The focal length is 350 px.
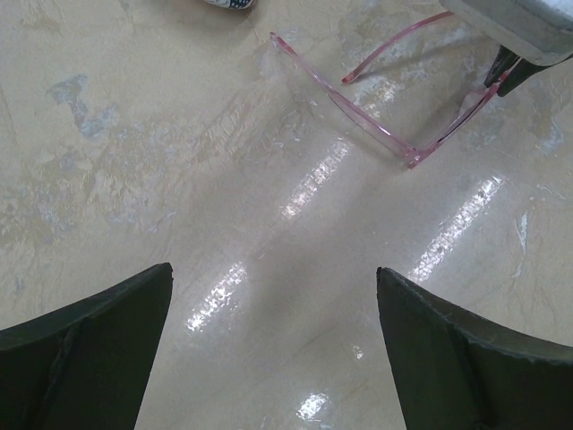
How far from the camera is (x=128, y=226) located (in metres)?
0.260

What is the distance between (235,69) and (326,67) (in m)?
0.070

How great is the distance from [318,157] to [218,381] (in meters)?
0.175

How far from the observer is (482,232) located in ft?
0.805

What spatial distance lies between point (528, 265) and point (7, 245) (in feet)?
1.259

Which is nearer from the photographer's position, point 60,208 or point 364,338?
point 364,338

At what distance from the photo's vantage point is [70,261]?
26.0cm

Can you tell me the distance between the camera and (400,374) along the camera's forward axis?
116mm

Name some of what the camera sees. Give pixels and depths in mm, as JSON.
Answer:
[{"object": "sunglasses", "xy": [367, 125], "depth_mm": 258}]

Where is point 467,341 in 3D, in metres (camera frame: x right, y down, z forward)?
(0.038, 0.027, 0.075)

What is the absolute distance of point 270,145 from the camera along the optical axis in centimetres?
26.1

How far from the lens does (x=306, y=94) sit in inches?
10.37

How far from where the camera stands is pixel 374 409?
23.7 centimetres

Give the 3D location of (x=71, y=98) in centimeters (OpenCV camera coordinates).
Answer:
(-17.5, -9.5, 27.4)

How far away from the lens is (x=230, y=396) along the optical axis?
9.57 inches

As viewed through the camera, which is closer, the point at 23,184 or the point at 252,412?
the point at 252,412

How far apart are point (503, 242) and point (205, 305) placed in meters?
0.216
